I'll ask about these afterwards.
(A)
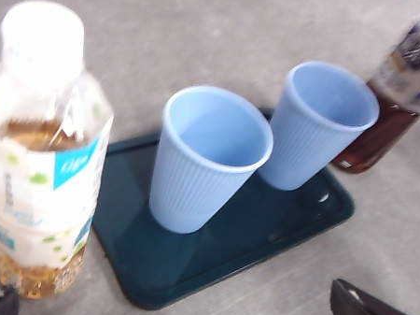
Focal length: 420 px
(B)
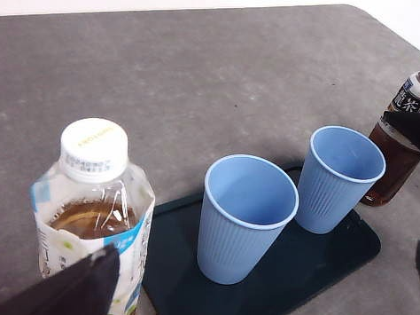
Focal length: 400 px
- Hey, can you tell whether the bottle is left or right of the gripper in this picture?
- left
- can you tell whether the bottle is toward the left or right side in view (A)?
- left
